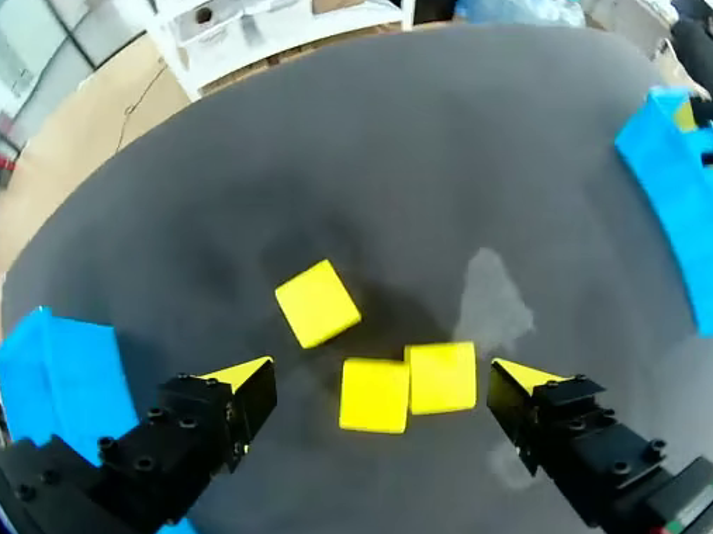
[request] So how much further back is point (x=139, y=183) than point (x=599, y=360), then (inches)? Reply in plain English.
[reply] Point (x=139, y=183) is farther from the camera than point (x=599, y=360) by 2.0 in.
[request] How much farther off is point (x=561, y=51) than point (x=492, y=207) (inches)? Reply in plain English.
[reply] The depth gap between point (x=492, y=207) and the farther point (x=561, y=51) is 1.8 in.
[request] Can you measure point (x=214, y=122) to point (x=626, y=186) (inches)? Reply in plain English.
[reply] The vector from point (x=214, y=122) to point (x=626, y=186) has a length of 14.3 in.
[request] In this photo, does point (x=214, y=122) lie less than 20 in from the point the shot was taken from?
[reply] yes
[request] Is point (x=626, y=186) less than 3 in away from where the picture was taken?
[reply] no
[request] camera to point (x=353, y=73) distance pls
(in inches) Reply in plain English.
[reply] The camera is separated from point (x=353, y=73) by 8.3 in.
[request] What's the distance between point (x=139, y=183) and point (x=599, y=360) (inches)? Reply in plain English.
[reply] As the crow flies, point (x=139, y=183) to point (x=599, y=360) is 14.9 in.
